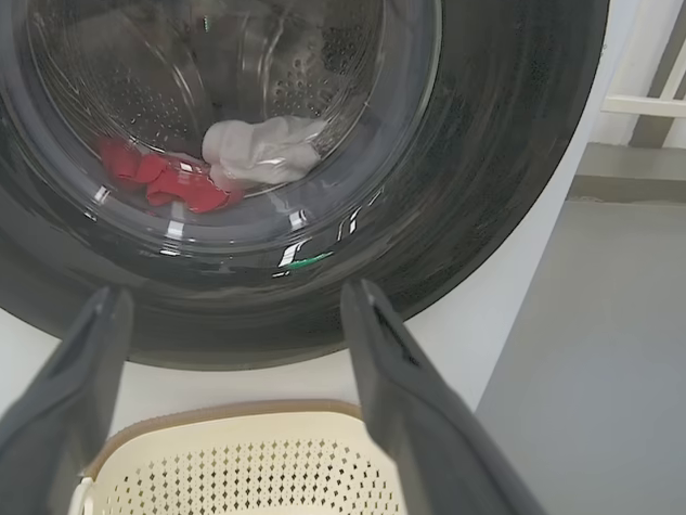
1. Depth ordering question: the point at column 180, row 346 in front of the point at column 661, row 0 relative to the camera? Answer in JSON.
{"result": true}
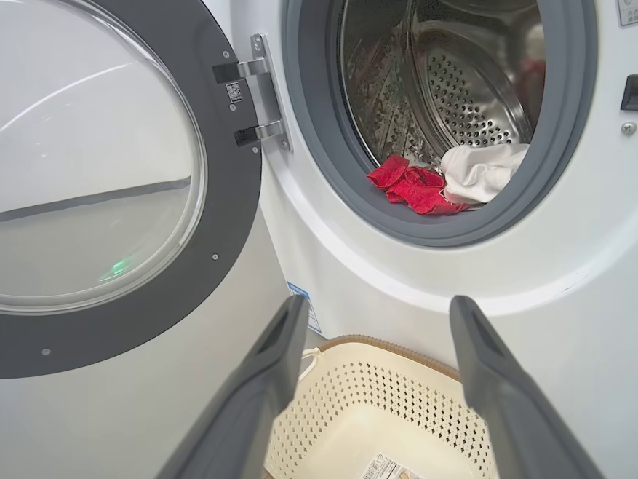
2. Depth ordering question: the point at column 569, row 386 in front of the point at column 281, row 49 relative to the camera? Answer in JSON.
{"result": true}
